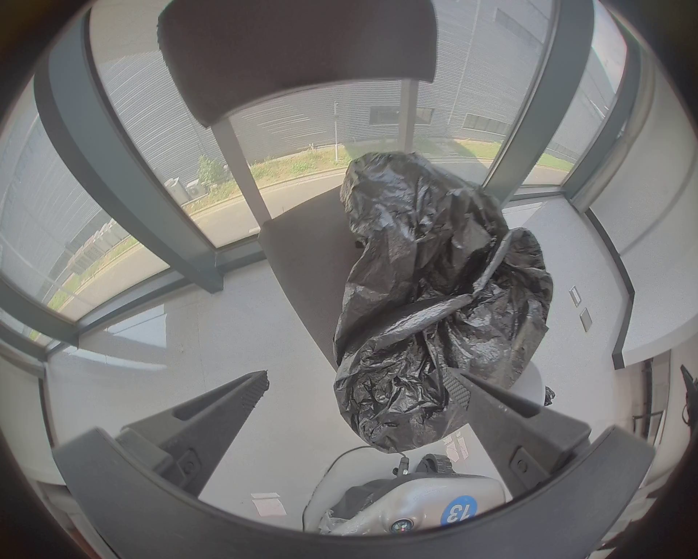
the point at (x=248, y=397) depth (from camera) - 73 mm
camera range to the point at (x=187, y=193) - 446 mm
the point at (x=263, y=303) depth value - 665 mm
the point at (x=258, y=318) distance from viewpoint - 640 mm
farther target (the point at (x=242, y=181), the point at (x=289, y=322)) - The point at (x=289, y=322)
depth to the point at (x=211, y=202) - 518 mm
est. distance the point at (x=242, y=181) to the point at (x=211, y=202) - 452 mm
